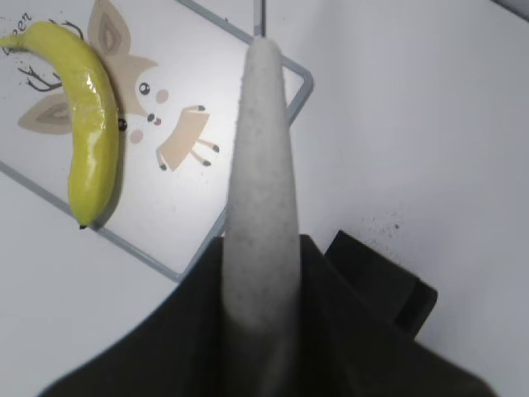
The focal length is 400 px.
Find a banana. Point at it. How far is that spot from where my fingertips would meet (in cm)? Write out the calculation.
Where the fingertips would meet: at (262, 268), depth ≈ 12.1 cm
Banana: at (78, 65), depth ≈ 33.4 cm
Ahead = object depth − fingertip depth = 33.4 − 12.1 = 21.3 cm
Right of the fingertips ≈ -15.3 cm
Down from the fingertips ≈ -12.2 cm
Distance = √(ahead² + right² + down²) = √(21.3² + (-15.3)² + (-12.2)²) = 28.9 cm
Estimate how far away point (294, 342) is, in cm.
8.8
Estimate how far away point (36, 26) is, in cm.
34.3
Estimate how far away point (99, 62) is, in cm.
34.7
